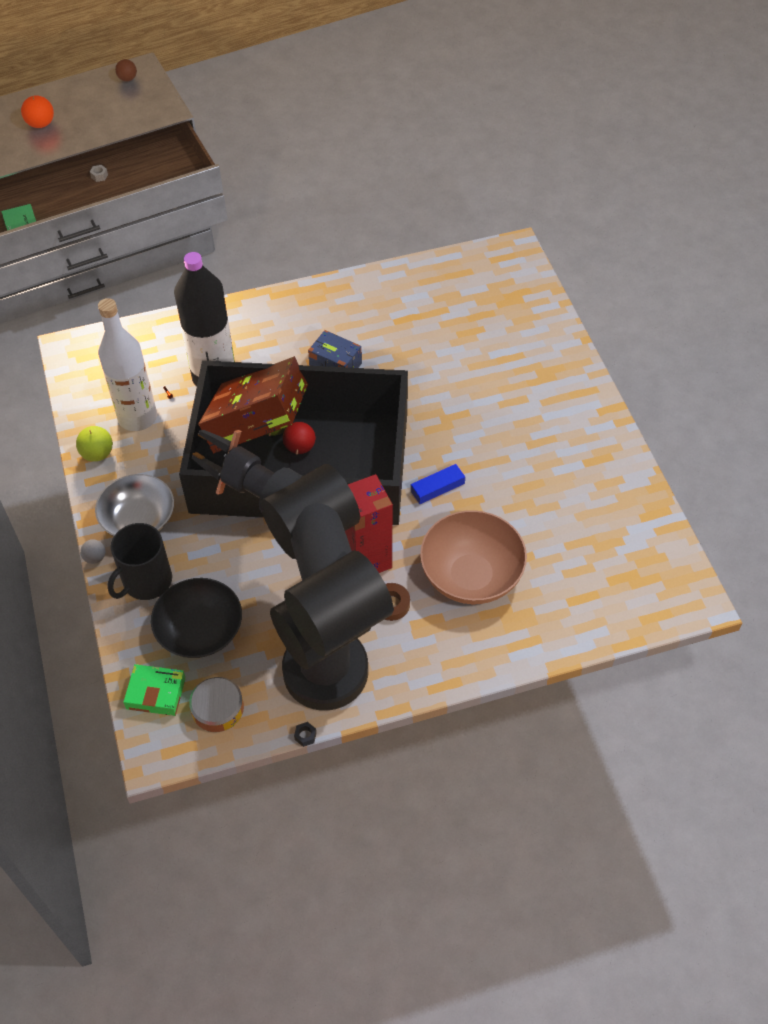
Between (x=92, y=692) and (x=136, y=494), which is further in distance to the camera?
(x=92, y=692)

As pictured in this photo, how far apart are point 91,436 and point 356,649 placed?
646mm

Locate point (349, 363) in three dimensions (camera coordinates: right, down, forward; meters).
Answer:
(-0.066, -0.284, 2.355)

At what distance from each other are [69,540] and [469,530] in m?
1.290

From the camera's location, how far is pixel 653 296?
350.9cm

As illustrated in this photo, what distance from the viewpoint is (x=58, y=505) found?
3114 millimetres

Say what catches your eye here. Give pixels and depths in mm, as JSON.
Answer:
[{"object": "mug", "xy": [135, 551], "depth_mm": 2132}]

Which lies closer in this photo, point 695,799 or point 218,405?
point 218,405

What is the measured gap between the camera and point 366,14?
4.272 metres

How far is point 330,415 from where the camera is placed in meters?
2.338

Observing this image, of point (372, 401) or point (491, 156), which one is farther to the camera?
point (491, 156)

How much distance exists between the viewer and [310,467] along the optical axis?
2269mm

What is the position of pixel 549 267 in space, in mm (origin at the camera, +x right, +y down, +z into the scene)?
(344, -509, 2560)

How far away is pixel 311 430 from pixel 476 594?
43.7 cm

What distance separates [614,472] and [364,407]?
0.482 metres

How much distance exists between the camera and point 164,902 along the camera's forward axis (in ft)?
8.365

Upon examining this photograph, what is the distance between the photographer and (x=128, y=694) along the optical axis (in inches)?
78.15

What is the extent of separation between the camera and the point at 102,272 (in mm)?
3480
